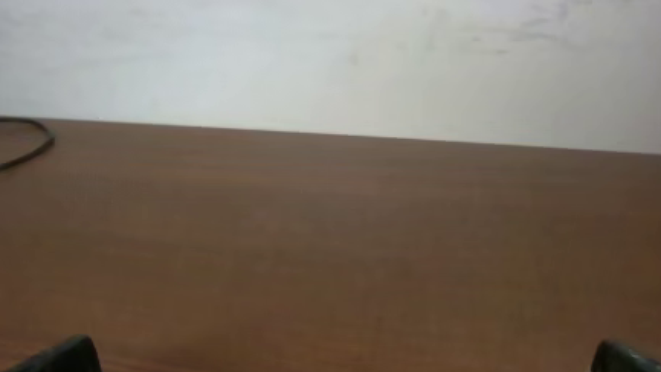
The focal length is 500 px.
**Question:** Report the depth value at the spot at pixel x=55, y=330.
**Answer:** Roughly 343 millimeters.

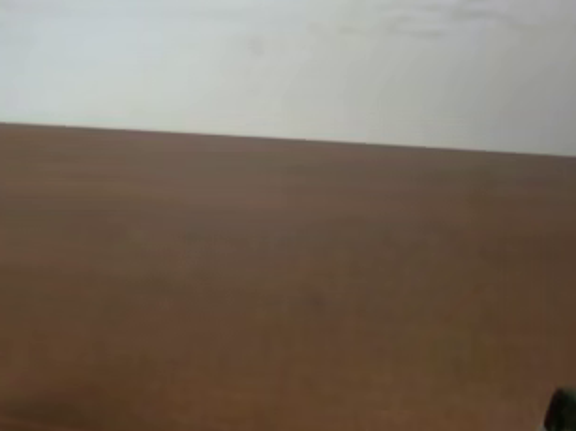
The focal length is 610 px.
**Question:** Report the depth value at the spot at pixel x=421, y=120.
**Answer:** Roughly 612 millimeters.

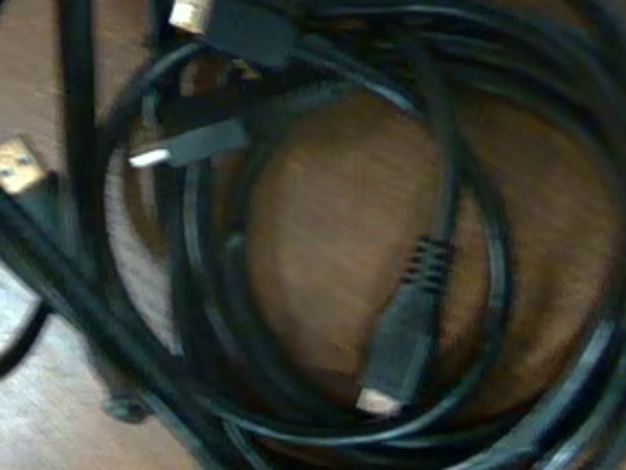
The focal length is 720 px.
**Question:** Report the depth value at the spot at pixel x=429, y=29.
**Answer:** Roughly 168 millimeters.

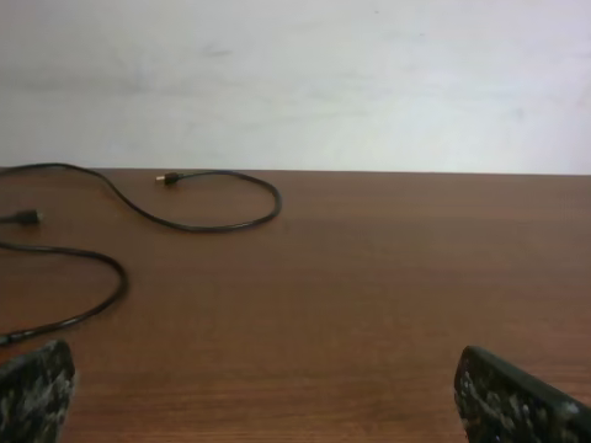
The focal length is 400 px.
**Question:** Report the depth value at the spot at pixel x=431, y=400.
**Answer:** Roughly 288 millimeters.

